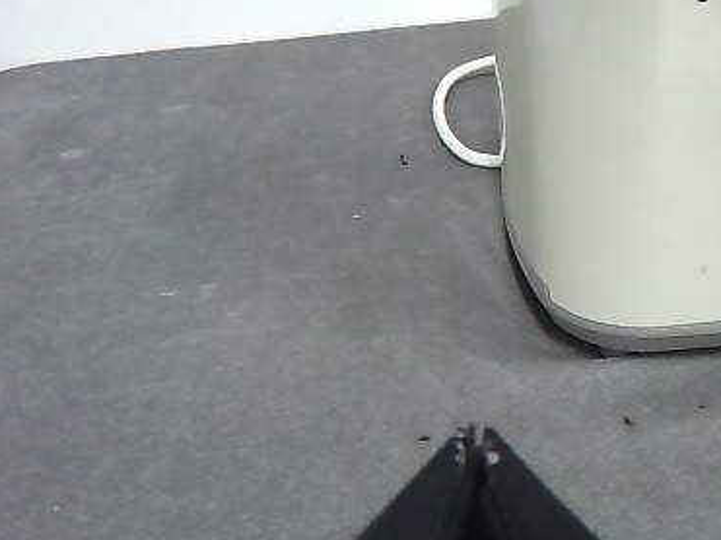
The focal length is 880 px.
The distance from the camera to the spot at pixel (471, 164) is 51.2cm.
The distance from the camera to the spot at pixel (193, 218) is 49.8cm.
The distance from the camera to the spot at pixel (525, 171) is 33.4cm.
